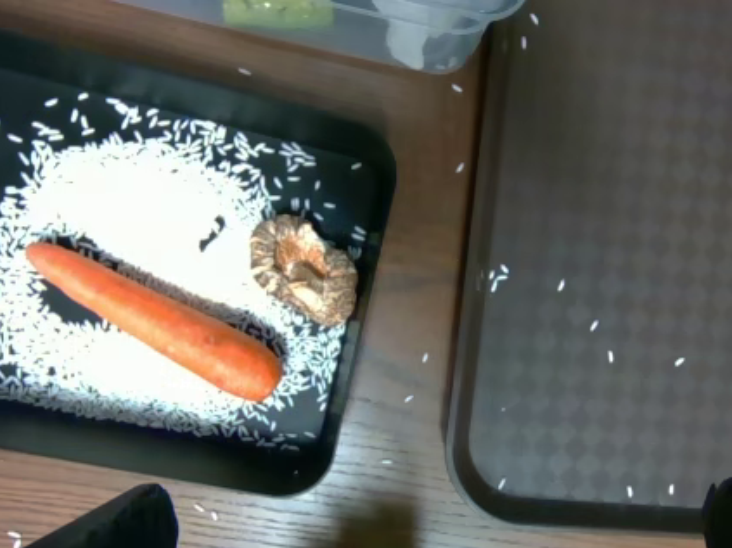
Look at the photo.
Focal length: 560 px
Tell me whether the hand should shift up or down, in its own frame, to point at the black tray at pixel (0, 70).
In the gripper's own frame, pointing straight at the black tray at pixel (0, 70) requires the gripper to move up.
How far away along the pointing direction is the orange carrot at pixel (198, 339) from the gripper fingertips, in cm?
About 17.0cm, forward only.
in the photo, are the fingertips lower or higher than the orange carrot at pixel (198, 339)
The fingertips are lower in the photo.
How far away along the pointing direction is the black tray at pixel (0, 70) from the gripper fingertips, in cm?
About 23.5cm, forward only.
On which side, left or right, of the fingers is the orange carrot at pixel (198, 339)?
My answer: left.
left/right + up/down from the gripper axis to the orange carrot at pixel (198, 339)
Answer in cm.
It's 12.0cm to the left and 6.1cm down in the gripper's frame.
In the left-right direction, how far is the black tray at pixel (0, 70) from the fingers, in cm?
Roughly 22.3cm to the left.
